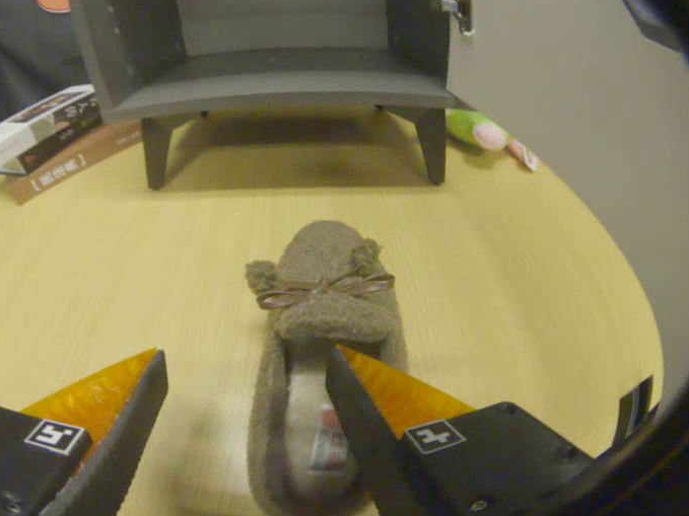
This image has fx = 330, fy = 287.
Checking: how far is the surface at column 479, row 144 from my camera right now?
41.5 cm
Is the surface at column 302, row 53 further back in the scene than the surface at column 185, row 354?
Yes
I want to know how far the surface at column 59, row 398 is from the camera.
7.0 cm
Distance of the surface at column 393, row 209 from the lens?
34.4 cm
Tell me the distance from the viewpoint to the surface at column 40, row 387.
14.5 cm
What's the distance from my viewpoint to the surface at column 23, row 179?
29.2 cm
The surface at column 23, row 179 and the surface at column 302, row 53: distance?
46.6 cm
